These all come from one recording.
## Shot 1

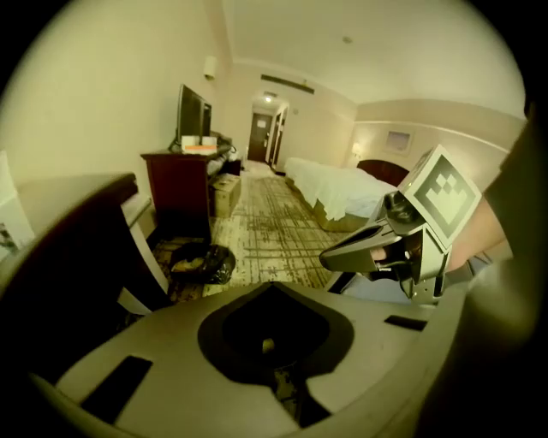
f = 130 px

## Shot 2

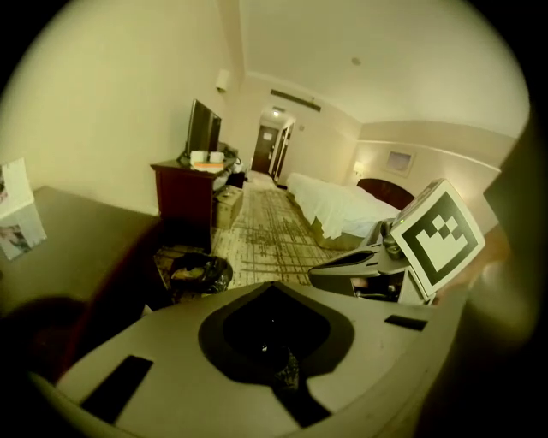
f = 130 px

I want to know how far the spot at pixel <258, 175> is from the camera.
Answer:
Approximately 4.40m
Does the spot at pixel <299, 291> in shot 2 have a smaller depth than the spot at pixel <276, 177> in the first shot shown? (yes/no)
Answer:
Yes
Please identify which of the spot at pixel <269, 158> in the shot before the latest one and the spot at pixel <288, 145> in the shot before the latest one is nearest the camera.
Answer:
The spot at pixel <288, 145> in the shot before the latest one
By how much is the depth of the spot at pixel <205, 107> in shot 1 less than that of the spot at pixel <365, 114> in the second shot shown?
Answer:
1.74m
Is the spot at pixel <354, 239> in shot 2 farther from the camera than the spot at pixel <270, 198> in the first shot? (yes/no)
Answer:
No
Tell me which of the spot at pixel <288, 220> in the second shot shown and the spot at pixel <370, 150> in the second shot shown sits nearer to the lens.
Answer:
The spot at pixel <288, 220> in the second shot shown
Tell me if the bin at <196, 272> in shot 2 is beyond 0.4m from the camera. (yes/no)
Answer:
Yes
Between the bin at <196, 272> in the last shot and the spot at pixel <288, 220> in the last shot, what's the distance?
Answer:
Approximately 1.50m
